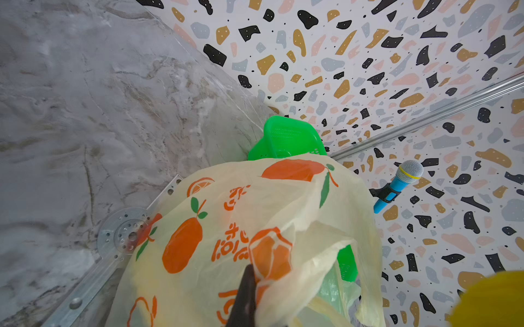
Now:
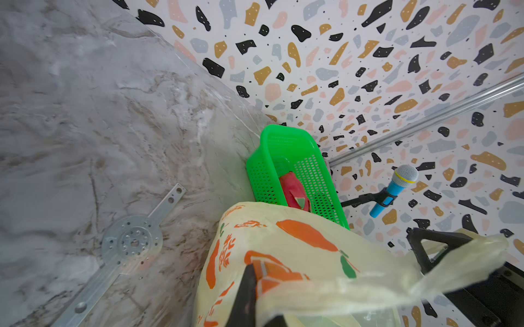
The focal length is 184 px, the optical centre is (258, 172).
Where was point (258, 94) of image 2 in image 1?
[260, 84]
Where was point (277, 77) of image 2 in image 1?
[281, 66]
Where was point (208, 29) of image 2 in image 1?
[210, 13]
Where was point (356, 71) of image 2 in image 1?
[363, 62]
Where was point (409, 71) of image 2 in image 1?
[418, 63]
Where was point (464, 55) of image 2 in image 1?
[475, 47]
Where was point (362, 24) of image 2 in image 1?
[372, 11]
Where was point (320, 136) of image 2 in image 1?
[322, 130]
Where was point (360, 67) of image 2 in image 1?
[367, 58]
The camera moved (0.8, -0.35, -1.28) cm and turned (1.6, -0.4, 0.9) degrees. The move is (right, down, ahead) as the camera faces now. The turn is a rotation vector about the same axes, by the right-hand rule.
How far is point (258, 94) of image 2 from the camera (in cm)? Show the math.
In image 1: (260, 84)
Lens distortion: small, but non-square pixels can throw off triangulation
Estimated depth ≈ 55.3 cm
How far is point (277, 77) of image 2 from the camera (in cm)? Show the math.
In image 1: (281, 66)
Lens distortion: small, but non-square pixels can throw off triangulation
Estimated depth ≈ 50.7 cm
